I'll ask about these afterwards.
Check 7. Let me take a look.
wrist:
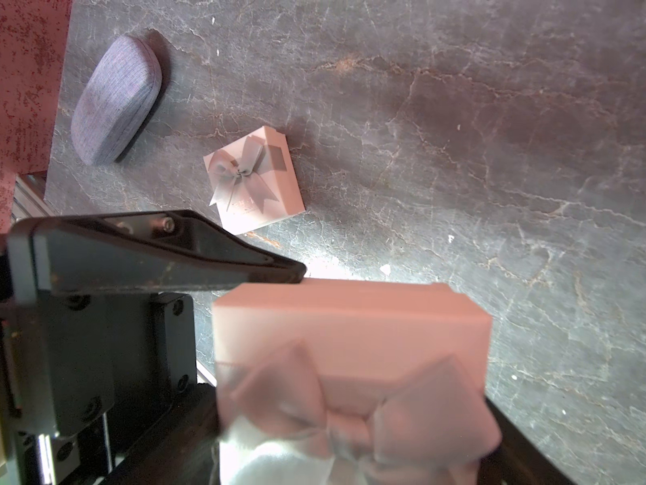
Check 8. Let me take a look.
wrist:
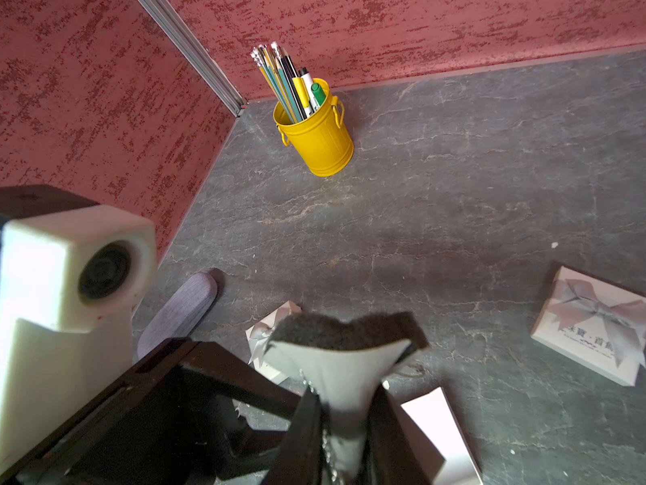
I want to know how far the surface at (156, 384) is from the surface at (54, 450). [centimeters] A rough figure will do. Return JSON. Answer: {"value_cm": 3}
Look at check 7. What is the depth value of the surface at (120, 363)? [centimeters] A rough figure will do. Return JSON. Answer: {"value_cm": 12}
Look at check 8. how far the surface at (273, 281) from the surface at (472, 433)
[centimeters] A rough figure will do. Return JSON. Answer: {"value_cm": 31}
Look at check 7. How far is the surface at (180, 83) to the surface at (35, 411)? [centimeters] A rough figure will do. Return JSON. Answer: {"value_cm": 31}
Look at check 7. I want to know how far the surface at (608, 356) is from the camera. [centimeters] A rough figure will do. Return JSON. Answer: {"value_cm": 18}
